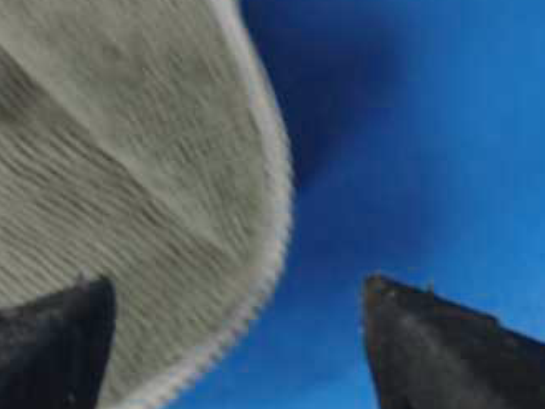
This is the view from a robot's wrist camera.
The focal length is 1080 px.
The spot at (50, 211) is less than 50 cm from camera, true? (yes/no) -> yes
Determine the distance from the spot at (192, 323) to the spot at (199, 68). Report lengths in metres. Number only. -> 0.049
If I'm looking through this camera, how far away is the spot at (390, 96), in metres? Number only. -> 0.231
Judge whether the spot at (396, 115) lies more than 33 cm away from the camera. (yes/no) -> no
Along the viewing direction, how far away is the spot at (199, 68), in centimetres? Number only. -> 21.0
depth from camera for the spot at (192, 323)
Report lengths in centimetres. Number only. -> 20.1
